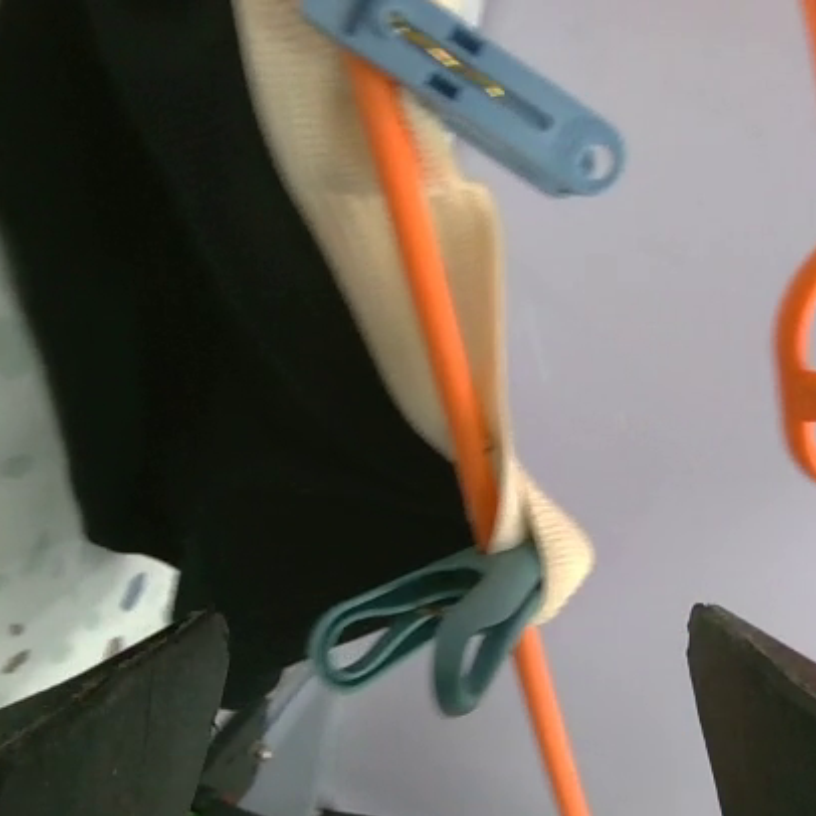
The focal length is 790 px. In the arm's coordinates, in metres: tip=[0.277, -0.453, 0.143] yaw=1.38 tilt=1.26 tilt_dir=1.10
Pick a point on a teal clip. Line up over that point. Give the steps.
Teal clip: pixel (473, 593)
Where the gripper would land: (457, 618)
Gap right in the image: about 0.005 m
Gap up in the image: about 0.002 m
Image right, in the arm's axes = (cos(yaw), sin(yaw)) = (cos(1.38), sin(1.38)) = (0.190, 0.982)
Image up, in the arm's axes = (-sin(yaw), cos(yaw)) = (-0.982, 0.190)
Move = gap right * image right + gap up * image up = 0.005 * (0.190, 0.982) + 0.002 * (-0.982, 0.190) = (-0.001, 0.005) m
Goal = tip + move = (0.277, -0.453) + (-0.001, 0.005) = (0.276, -0.448) m
Length of the move = sqrt((-0.001)^2 + 0.005^2) = 0.005 m
Lined up before the move (within 0.02 m)? 0.005 < 0.02, so yes
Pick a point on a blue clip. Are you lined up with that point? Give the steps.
Blue clip: pixel (499, 105)
Where the gripper would land: (457, 618)
Gap right in the image: about 0.061 m
Gap up in the image: about 0.062 m
Image right, in the arm's axes = (cos(yaw), sin(yaw)) = (cos(1.38), sin(1.38)) = (0.190, 0.982)
Image up, in the arm's axes = (-sin(yaw), cos(yaw)) = (-0.982, 0.190)
Move = gap right * image right + gap up * image up = 0.061 * (0.190, 0.982) + 0.062 * (-0.982, 0.190) = (-0.049, 0.072) m
Goal = tip + move = (0.277, -0.453) + (-0.049, 0.072) = (0.228, -0.381) m
Length of the move = sqrt((-0.049)^2 + 0.072^2) = 0.087 m
Lined up (within 0.02 m)? 0.087 >= 0.02, so no
